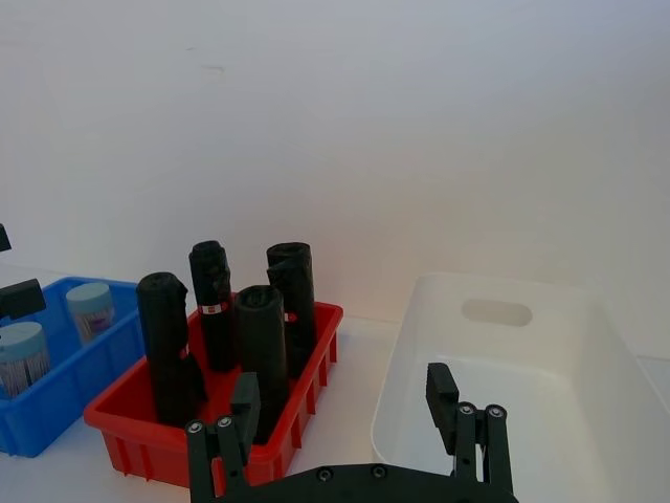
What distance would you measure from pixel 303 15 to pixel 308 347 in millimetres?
393

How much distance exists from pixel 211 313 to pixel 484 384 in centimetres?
32.3

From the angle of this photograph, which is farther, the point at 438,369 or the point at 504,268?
the point at 504,268

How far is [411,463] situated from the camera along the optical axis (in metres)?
0.38

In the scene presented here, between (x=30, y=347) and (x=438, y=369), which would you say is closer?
(x=438, y=369)

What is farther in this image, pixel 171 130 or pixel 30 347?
pixel 171 130

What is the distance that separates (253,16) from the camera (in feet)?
1.67

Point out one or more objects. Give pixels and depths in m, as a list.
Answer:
- blue box [73,383]: 0.421 m

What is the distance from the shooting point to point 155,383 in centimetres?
39.1

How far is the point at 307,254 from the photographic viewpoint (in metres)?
0.44

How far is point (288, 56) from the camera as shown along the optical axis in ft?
1.68

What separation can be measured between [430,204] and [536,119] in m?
0.15

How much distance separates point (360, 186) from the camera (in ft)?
1.80

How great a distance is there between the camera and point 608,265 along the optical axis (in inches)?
19.55

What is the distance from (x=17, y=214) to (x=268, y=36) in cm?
58.1

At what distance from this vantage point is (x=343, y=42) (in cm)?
48.9

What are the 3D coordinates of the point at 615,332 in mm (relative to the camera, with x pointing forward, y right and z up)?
(370, 255, -73)

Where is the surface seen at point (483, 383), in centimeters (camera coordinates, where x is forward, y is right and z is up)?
(47.5, 17.3, -15.2)
